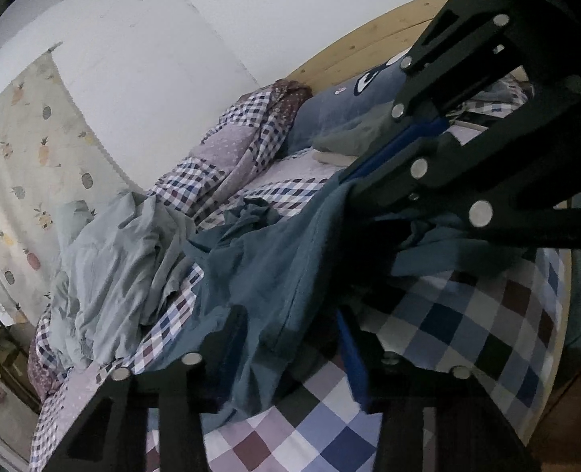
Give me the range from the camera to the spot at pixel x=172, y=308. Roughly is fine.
41 cm

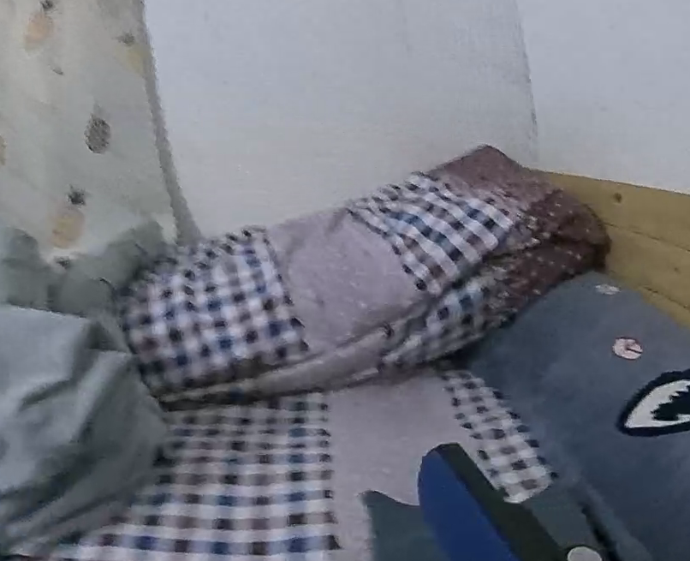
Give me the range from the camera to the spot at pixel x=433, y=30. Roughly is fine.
135 cm

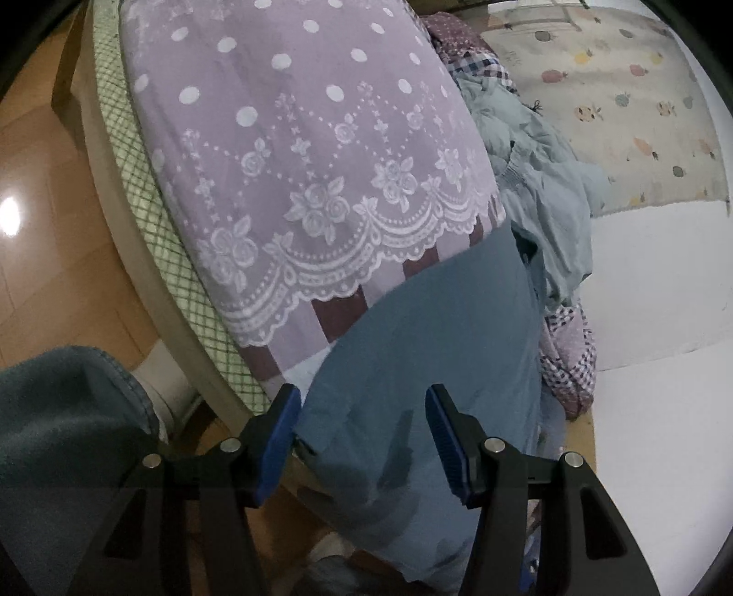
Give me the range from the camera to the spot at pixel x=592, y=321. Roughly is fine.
127 cm

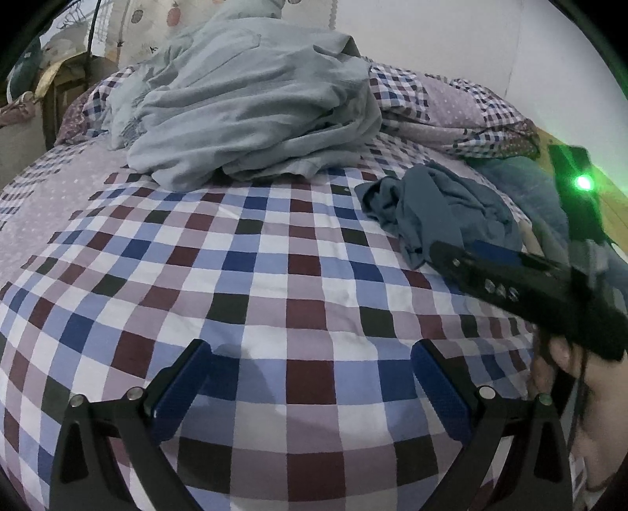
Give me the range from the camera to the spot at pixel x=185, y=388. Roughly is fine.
8 cm

